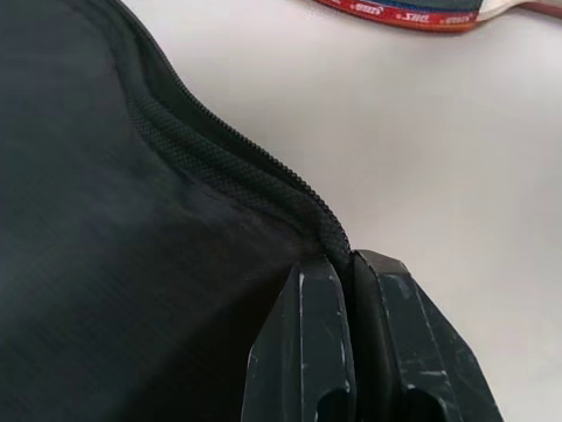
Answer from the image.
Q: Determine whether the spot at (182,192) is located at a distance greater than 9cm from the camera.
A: Yes.
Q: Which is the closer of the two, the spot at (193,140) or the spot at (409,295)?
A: spot at (409,295)
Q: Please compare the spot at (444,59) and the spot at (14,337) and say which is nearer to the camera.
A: spot at (14,337)
